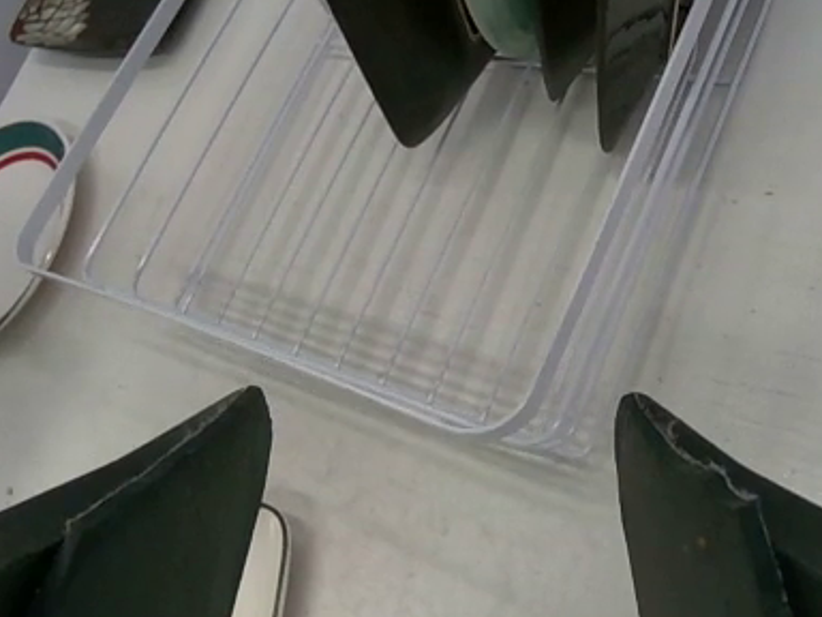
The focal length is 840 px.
Q: How far must the end effector move forward until its tips are level with the dish rack at (x=467, y=279) (metres)? No need to be exact. Digits only.
A: 0.21
